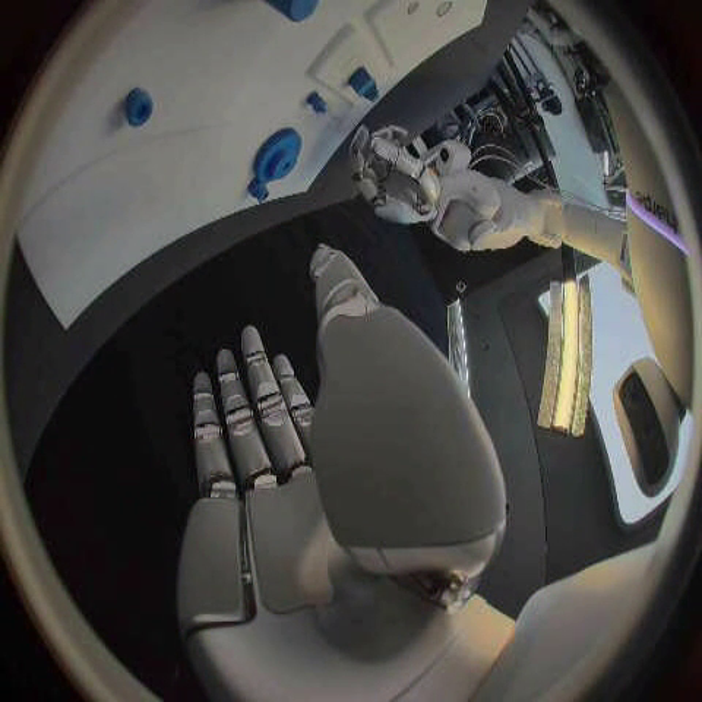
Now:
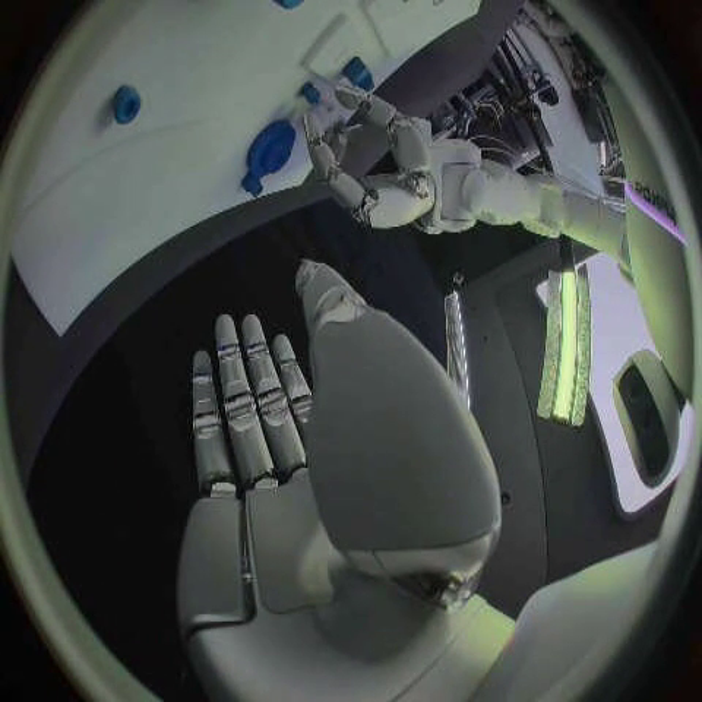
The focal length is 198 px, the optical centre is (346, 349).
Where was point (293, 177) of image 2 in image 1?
[298, 184]
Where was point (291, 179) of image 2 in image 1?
[297, 185]
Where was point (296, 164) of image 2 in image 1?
[301, 171]
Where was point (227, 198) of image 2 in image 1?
[233, 202]
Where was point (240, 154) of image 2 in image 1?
[247, 159]
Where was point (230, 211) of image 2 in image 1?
[236, 215]
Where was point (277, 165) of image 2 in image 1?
[283, 172]
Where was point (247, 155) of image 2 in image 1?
[254, 161]
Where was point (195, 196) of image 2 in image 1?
[203, 199]
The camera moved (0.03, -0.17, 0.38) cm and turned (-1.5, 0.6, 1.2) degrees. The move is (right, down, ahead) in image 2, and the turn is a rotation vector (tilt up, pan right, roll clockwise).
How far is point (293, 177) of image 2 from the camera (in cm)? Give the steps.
Same point in image 1: (298, 184)
Lens distortion: too large to triangulate
Depth ≈ 27.3 cm
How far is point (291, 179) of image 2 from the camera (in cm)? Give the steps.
Same point in image 1: (297, 185)
Lens distortion: too large to triangulate
Depth ≈ 27.3 cm
